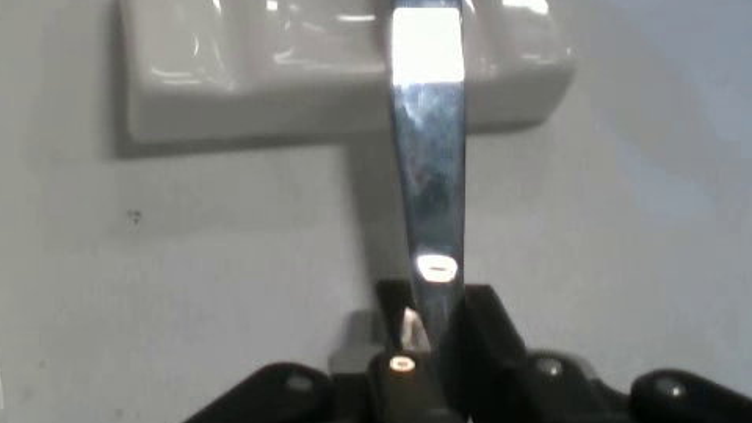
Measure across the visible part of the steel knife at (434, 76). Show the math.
Real size ≈ 1.5 cm
Endpoints: (392, 78), (464, 76)
Apparent size = sqrt((464 - 392)^2 + (78 - 76)^2) = 72 px
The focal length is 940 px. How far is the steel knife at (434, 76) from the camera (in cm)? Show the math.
Depth = focal length * real size / apparent size = 940 * 1.5 / 72 = 19.6 cm
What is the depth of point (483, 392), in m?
0.15
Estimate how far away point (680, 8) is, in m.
0.24
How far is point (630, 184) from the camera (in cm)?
22.0
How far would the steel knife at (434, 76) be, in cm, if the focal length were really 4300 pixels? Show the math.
Depth = focal length * real size / apparent size = 4300 * 1.5 / 72 = 89.6 cm
